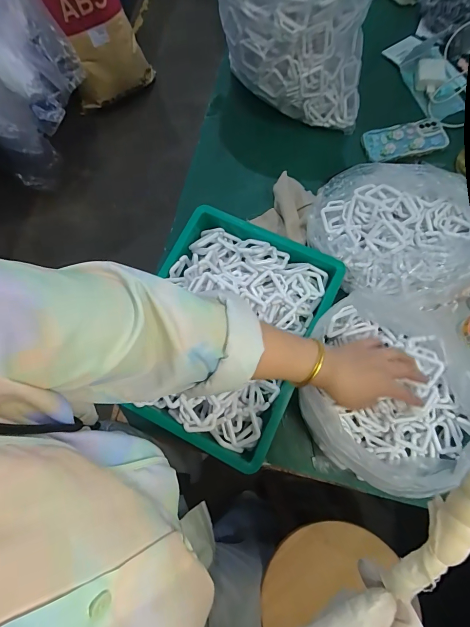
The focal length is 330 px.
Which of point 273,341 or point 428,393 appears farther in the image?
point 428,393

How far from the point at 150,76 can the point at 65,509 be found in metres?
2.12

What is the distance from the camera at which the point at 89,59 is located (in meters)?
1.57

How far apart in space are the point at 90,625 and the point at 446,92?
96.5cm

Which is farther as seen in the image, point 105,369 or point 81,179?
point 81,179

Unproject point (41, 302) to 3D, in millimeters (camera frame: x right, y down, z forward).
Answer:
(-117, -7, 198)

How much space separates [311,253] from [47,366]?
42.5cm

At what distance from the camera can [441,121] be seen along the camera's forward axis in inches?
26.80

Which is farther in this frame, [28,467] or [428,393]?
[428,393]

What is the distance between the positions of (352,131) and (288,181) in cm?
22.3

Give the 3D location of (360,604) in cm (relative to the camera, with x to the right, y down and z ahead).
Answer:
(8.0, 18.5, 20.9)

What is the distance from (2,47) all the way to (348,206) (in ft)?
4.74

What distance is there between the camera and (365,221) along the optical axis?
535 millimetres

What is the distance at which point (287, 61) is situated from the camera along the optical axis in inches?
23.01

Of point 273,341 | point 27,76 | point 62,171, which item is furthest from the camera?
point 62,171

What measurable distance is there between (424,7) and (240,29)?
0.53m

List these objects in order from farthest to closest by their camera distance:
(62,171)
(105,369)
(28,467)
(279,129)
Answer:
(62,171)
(279,129)
(105,369)
(28,467)

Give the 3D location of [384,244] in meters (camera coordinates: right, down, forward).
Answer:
(0.234, -0.108, 0.513)

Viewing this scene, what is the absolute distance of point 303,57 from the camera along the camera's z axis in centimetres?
57.6

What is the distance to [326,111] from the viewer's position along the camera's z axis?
66.6 centimetres

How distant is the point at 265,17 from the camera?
531 mm

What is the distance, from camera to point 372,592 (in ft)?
0.70

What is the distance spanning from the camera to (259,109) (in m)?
0.71
